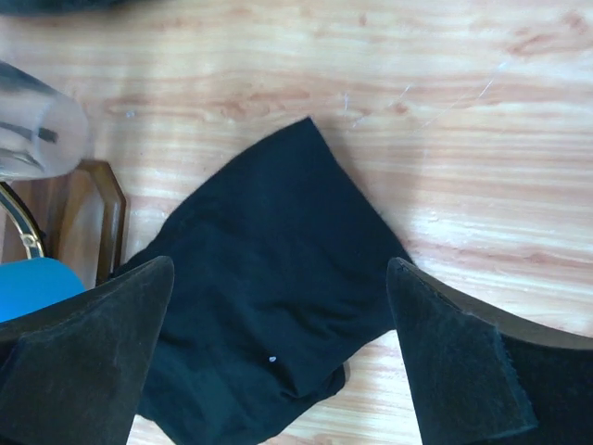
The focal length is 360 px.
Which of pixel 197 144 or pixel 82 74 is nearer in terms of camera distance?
pixel 197 144

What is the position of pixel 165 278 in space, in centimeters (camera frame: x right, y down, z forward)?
(-5.1, 2.3, 14.4)

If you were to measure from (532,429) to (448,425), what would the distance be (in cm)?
3.2

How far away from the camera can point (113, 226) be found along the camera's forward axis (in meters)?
0.35

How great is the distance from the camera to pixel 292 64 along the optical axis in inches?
12.56

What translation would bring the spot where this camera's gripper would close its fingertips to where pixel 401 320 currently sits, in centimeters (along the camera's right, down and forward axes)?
(4.6, 1.7, -1.7)

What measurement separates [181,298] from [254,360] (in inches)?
3.14

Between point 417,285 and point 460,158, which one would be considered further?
point 460,158

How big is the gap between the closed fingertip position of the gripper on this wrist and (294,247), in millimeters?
143

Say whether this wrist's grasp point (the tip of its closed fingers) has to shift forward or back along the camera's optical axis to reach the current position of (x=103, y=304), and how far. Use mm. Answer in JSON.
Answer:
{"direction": "back", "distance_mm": 52}

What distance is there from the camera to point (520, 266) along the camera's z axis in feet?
0.92

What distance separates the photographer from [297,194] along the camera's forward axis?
0.29 meters

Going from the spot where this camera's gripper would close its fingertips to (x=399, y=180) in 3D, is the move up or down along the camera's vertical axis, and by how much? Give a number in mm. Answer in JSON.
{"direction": "up", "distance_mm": 53}

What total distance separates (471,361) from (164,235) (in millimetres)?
282

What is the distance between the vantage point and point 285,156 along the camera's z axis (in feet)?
0.96

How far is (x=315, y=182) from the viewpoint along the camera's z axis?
292 mm

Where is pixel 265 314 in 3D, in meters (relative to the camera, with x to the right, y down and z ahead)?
(-0.023, 0.076, 0.289)

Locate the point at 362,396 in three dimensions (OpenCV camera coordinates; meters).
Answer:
(0.059, 0.150, 0.306)

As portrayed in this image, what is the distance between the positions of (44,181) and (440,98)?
15.11 inches

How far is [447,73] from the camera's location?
0.953 ft

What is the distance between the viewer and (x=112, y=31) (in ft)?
1.18

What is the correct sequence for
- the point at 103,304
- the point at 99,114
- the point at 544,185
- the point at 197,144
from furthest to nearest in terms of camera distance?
the point at 99,114
the point at 197,144
the point at 544,185
the point at 103,304

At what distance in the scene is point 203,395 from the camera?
0.28 m

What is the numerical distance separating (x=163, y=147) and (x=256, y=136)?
3.73 inches

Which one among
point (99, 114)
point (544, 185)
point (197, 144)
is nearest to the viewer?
point (544, 185)

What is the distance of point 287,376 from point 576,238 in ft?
0.81

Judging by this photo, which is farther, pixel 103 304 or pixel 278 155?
pixel 278 155
